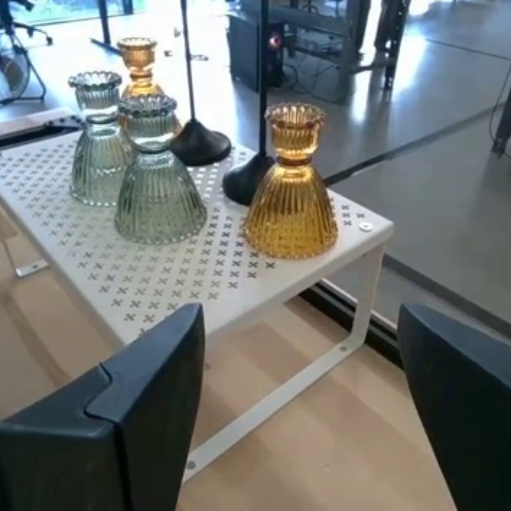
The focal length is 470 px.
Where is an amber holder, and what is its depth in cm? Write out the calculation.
Location: (292, 186)
Opposite edges: (277, 105), (294, 259)
Apparent size = √((294 - 277)² + (259 - 105)²) = 155 px
Physical size ≈ 10.4 cm
Distance from the camera = focal length · physical size / apparent size = 470 · 10.4 / 155 = 31.5 cm
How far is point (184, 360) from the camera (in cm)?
8.4
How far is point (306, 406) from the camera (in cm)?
38.9
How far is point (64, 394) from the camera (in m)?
0.065
